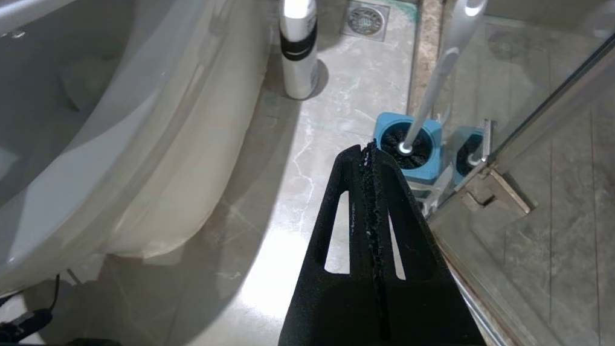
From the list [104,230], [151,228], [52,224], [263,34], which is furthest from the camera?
[263,34]

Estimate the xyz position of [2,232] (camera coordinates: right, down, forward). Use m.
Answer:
(-0.177, 0.035, 0.231)

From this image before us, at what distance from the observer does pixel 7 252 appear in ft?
0.769

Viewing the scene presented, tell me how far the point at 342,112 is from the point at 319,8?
222 millimetres

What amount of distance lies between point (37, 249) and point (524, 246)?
0.576 m

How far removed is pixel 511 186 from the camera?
1.089 feet

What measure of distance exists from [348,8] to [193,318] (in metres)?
0.609

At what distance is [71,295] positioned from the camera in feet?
1.931

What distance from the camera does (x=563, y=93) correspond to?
0.238m

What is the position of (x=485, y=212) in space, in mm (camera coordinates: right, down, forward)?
(177, 40, 378)

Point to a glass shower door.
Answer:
[572,142]

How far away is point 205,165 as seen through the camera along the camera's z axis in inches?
22.86

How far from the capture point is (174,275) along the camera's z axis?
590 millimetres

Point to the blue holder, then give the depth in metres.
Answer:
(412, 148), 0.505 metres

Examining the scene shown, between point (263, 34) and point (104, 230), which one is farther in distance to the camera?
point (263, 34)

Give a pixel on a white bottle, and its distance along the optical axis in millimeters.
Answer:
(299, 32), 534 millimeters

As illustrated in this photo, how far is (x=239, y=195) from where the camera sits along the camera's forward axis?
0.628 metres

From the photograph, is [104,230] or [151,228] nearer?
[104,230]

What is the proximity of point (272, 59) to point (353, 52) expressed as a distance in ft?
0.493

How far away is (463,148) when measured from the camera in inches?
16.54
